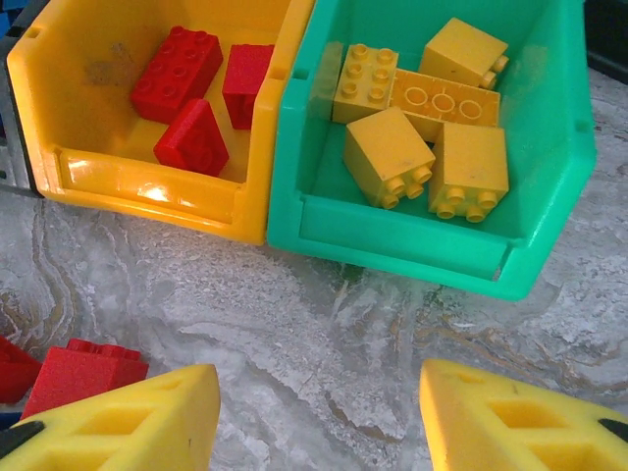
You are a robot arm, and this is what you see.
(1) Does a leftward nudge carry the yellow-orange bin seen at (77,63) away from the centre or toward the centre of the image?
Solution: away from the centre
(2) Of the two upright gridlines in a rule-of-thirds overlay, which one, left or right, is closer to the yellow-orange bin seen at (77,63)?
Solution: left
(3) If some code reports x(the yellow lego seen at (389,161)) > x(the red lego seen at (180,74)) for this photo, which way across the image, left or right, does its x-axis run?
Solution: right
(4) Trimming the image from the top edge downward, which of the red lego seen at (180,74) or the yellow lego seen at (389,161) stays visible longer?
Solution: the yellow lego
